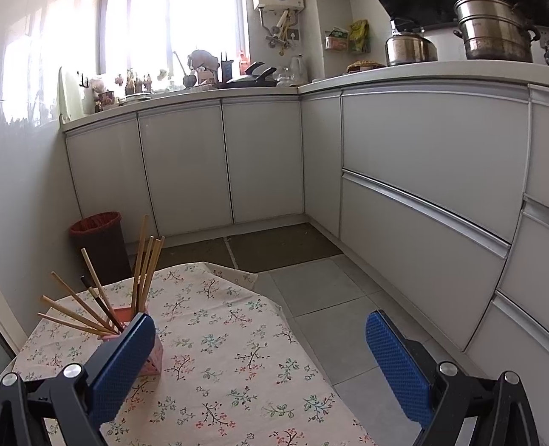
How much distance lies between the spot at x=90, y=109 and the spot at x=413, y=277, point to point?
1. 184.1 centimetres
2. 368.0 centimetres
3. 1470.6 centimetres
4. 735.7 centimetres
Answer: 1
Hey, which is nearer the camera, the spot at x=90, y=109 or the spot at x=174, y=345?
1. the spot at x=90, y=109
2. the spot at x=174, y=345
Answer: 2
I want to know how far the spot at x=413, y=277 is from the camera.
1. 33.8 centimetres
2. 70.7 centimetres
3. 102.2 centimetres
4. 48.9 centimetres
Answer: 2
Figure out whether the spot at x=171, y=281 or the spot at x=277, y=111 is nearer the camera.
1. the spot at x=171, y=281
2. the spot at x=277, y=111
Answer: 1
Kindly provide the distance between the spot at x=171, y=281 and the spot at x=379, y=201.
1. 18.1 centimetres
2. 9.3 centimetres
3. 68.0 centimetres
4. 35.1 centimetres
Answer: 3
